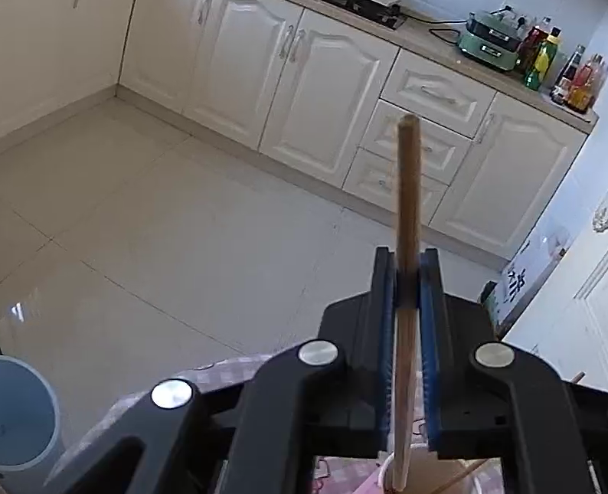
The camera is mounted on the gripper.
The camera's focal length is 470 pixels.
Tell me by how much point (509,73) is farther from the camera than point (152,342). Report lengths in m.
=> Point (509,73) is farther by 0.47 metres.
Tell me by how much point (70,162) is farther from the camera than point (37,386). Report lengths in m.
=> Point (70,162) is farther by 0.86 metres.
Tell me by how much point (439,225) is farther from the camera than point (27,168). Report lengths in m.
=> Point (439,225) is farther by 0.41 metres.
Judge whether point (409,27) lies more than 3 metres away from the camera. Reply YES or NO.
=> NO
